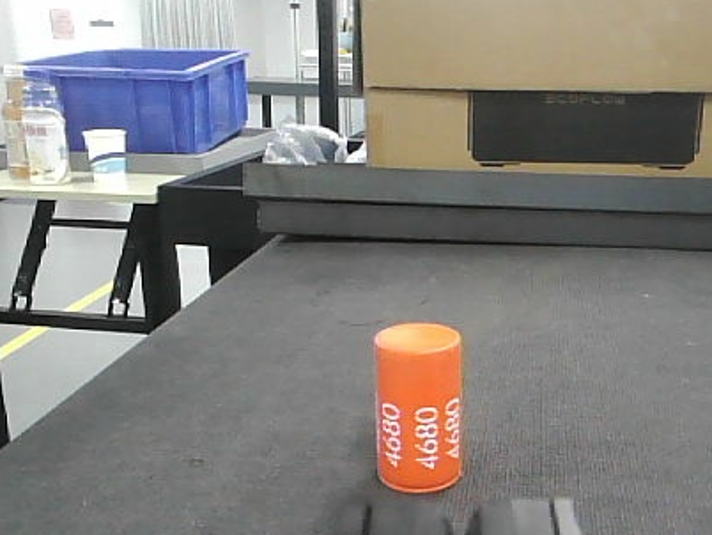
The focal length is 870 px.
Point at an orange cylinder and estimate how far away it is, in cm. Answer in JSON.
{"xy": [418, 410], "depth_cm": 44.0}
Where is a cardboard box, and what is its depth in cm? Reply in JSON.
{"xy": [587, 64], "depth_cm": 90.7}
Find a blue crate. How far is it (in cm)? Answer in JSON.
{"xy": [146, 96], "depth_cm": 157.8}
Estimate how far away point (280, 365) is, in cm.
63.1
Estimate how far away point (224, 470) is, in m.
0.485
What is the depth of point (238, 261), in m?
1.482
